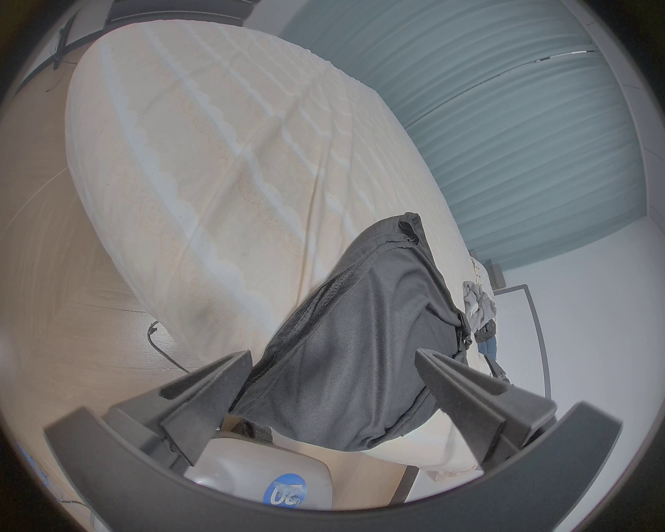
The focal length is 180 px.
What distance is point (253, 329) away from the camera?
0.115 m

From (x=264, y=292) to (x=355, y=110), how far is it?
51.1 cm

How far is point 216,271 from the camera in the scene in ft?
0.347

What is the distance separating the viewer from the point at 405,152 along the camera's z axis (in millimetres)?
628

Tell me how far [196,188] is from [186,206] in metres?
0.016

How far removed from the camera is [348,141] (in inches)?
10.64

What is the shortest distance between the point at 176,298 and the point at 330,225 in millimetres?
147

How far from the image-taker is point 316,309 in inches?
5.40

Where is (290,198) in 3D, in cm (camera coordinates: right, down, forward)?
(-3.9, -6.3, 16.0)

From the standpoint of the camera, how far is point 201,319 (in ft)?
0.323

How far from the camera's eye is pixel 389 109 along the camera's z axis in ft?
2.985

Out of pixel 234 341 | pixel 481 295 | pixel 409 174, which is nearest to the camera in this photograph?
pixel 234 341

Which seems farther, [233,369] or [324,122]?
[324,122]

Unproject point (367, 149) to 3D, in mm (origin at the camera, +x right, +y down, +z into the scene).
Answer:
(74, -237, 325)

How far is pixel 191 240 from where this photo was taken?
98 mm

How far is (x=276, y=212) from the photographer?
14.6cm

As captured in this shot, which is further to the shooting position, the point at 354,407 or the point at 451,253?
the point at 451,253

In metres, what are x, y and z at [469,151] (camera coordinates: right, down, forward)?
(1.111, -0.911, 1.065)

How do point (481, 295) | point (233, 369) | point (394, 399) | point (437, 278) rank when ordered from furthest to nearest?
1. point (481, 295)
2. point (437, 278)
3. point (394, 399)
4. point (233, 369)

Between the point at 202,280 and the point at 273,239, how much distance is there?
0.199 ft

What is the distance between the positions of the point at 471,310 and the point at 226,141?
84.0 cm

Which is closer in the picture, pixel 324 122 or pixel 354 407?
pixel 354 407

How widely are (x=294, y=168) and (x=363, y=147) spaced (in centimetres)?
22.4
